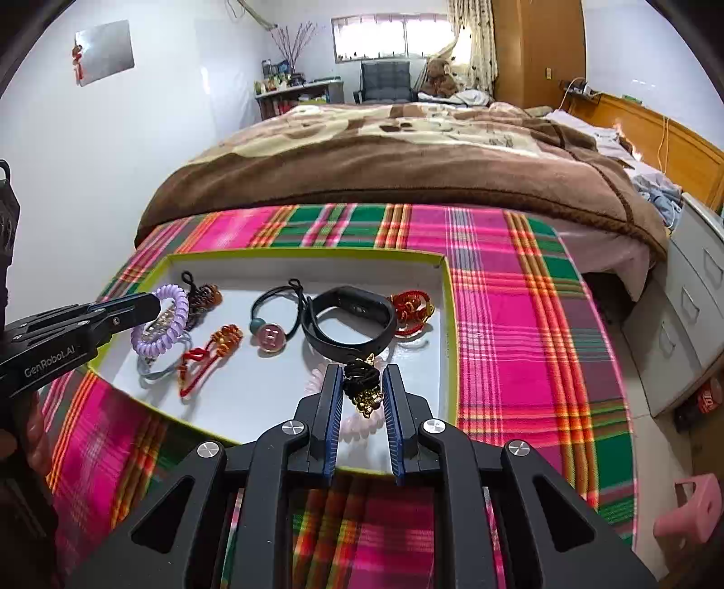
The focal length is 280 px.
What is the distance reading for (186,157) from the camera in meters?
1.395

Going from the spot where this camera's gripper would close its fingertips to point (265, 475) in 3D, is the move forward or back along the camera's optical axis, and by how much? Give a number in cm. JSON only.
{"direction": "back", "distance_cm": 7.2}

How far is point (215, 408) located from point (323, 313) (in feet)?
0.346

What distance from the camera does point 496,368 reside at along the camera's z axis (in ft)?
0.539

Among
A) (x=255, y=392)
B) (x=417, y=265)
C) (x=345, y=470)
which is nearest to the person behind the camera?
(x=345, y=470)

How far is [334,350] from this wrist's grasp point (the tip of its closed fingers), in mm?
37

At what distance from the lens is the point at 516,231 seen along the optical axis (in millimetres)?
266

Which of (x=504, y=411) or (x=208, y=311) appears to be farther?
(x=208, y=311)

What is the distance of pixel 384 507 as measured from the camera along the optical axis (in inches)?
4.53

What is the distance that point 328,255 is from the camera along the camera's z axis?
0.711ft

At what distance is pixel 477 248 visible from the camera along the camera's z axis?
25.1 cm

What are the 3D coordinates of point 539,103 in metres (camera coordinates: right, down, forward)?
(1.278, -1.427, 1.272)

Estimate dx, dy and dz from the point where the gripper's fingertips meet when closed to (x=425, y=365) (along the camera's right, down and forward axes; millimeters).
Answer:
(41, 3, 43)

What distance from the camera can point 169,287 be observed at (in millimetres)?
157

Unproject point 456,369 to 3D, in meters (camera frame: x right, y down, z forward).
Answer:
(0.049, 0.033, 0.133)

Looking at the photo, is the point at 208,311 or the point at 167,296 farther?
the point at 208,311

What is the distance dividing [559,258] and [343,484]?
27.9cm

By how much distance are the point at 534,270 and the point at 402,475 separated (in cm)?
23.2

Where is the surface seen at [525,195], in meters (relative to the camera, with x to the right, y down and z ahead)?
(0.369, -0.242, 0.507)

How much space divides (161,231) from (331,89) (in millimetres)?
2448

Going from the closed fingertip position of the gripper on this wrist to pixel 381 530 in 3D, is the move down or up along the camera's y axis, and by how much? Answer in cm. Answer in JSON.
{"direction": "down", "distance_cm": 7.8}

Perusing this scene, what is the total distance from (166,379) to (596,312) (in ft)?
1.199

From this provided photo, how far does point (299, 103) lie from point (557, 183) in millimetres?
2412

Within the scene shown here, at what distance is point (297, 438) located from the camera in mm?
73

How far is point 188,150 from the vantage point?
4.581ft

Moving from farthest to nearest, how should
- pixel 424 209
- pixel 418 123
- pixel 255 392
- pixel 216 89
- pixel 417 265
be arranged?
pixel 216 89 > pixel 418 123 > pixel 424 209 > pixel 417 265 > pixel 255 392

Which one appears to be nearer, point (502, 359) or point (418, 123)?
point (502, 359)
